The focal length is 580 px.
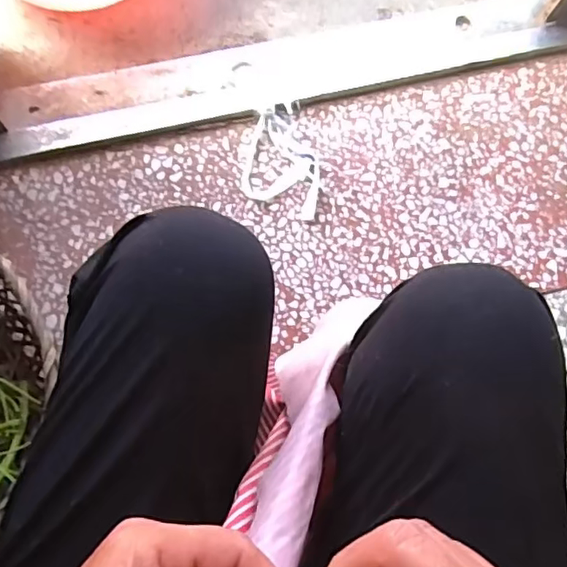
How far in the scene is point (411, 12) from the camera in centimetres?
90.8

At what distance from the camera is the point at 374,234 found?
800 mm

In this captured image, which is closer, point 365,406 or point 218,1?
point 365,406

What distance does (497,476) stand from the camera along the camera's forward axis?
11.93 inches

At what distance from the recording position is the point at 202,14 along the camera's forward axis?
0.897 meters

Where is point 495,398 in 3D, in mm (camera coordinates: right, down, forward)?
(113, 61, 308)

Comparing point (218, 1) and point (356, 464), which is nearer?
point (356, 464)

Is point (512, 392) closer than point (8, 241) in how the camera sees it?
Yes

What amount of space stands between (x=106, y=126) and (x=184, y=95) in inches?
4.75

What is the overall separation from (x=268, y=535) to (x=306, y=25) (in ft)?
2.625

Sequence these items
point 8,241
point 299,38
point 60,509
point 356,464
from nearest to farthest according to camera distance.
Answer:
point 60,509
point 356,464
point 8,241
point 299,38

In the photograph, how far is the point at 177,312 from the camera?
317 mm

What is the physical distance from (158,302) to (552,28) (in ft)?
2.772

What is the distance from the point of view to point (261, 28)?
0.898 meters

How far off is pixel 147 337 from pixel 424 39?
76.1 cm

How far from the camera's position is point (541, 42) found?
0.889 m

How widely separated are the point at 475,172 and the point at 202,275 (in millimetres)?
617

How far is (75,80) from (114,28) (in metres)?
0.107

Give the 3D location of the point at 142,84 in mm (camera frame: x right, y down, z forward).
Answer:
(-206, -291, 846)

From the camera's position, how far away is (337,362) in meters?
0.400

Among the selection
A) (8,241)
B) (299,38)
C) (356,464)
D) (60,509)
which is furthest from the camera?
(299,38)

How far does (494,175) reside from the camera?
829mm

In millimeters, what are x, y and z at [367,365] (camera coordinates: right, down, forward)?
(52, 51, 357)
